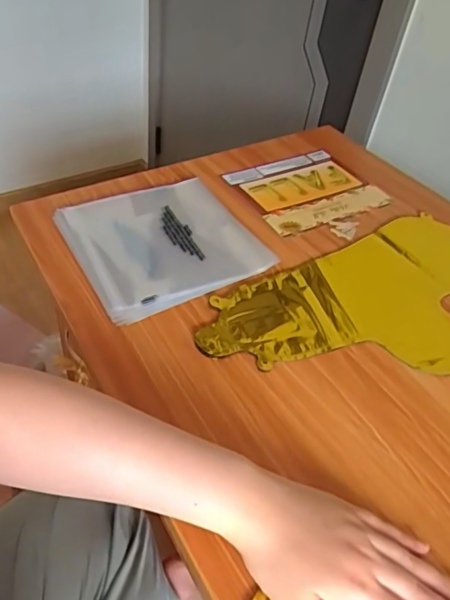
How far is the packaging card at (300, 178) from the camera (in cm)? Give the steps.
Edges: (222, 176), (361, 184)
True span ≈ 20.3 cm
Span in the image = √((361 - 222)² + (184 - 176)²) = 139 px
Focal length ≈ 500 px
Depth = focal length × true span / span in the image = 500 × 20.3 / 139 = 73.0 cm
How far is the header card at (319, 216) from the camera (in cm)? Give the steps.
Edges: (275, 231), (391, 198)
True span ≈ 16.3 cm
Span in the image = √((391 - 275)² + (231 - 198)²) = 121 px
Depth = focal length × true span / span in the image = 500 × 16.3 / 121 = 67.4 cm
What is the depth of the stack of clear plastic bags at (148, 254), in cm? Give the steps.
Edges: (53, 215), (276, 263)
True span ≈ 28.4 cm
Span in the image = √((276 - 53)² + (263 - 215)²) = 228 px
Depth = focal length × true span / span in the image = 500 × 28.4 / 228 = 62.3 cm
